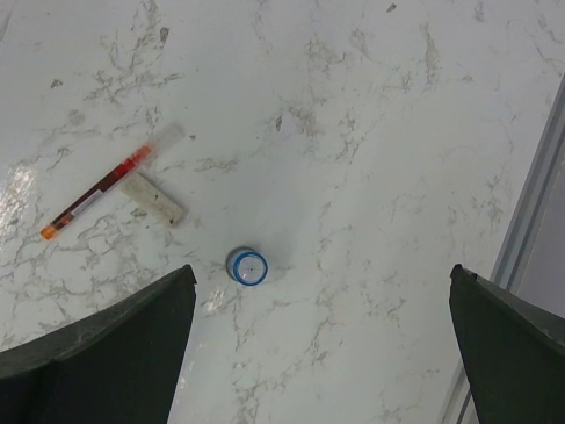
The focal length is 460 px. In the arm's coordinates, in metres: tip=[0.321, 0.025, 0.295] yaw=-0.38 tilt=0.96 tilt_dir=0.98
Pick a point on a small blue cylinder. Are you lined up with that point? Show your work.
Small blue cylinder: pixel (248, 266)
Where the gripper would land if lowered straight down: (243, 261)
Gap right in the picture: about 0.004 m
Gap up in the picture: about -0.004 m
Picture right, in the arm's axes = (cos(yaw), sin(yaw)) = (cos(-0.38), sin(-0.38)) = (0.929, -0.371)
Picture up, in the arm's axes = (-sin(yaw), cos(yaw)) = (0.371, 0.929)
Move = gap right * picture right + gap up * picture up = 0.004 * (0.929, -0.371) + (-0.004) * (0.371, 0.929) = (0.002, -0.005) m
Target = tip + move = (0.321, 0.025) + (0.002, -0.005) = (0.323, 0.020) m
Distance to move = sqrt(0.002^2 + (-0.005)^2) = 0.005 m
Lined up (within 0.02 m)? 0.005 < 0.02, so yes
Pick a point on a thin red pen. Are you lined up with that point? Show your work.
Thin red pen: pixel (96, 193)
Where the gripper would land if lowered straight down: (243, 261)
Gap right in the picture: about -0.118 m
Gap up in the picture: about 0.057 m
Picture right, in the arm's axes = (cos(yaw), sin(yaw)) = (cos(-0.38), sin(-0.38)) = (0.929, -0.371)
Picture up, in the arm's axes = (-sin(yaw), cos(yaw)) = (0.371, 0.929)
Move = gap right * picture right + gap up * picture up = -0.118 * (0.929, -0.371) + 0.057 * (0.371, 0.929) = (-0.088, 0.097) m
Target = tip + move = (0.321, 0.025) + (-0.088, 0.097) = (0.233, 0.122) m
Distance to move = sqrt((-0.088)^2 + 0.097^2) = 0.131 m
Lined up (within 0.02 m)? 0.131 >= 0.02, so no
